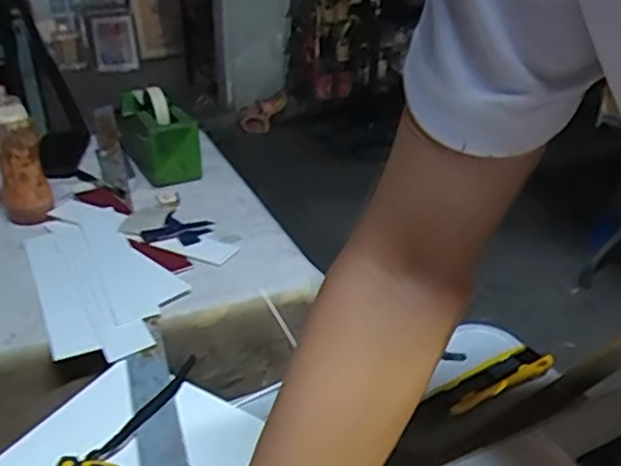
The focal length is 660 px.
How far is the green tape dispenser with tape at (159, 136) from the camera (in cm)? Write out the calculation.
Edge pixels: (158, 85), (158, 187)
Physical size across the line of sight: about 15.8 cm
Apparent size = 187 - 85 = 102 px
Depth = focal length * physical size / apparent size = 660 * 15.8 / 102 = 102.2 cm
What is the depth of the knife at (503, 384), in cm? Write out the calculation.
Edge pixels: (450, 409), (554, 359)
Physical size across the line of sight: about 10.5 cm
Apparent size = sqrt((554 - 450)^2 + (409 - 359)^2) = 115 px
Depth = focal length * physical size / apparent size = 660 * 10.5 / 115 = 60.3 cm
